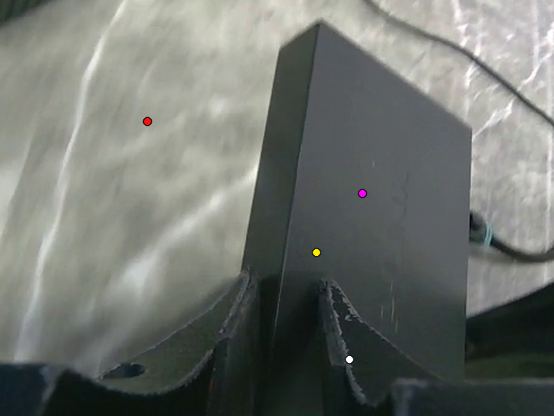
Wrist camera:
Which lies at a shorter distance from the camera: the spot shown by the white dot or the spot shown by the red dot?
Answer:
The spot shown by the white dot.
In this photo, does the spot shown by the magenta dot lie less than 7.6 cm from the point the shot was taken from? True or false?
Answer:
False.
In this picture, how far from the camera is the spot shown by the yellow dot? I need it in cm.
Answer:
15.0 cm.
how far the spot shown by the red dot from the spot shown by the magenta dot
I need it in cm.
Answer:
7.5 cm.
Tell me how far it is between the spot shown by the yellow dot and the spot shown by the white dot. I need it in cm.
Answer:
6.9 cm.
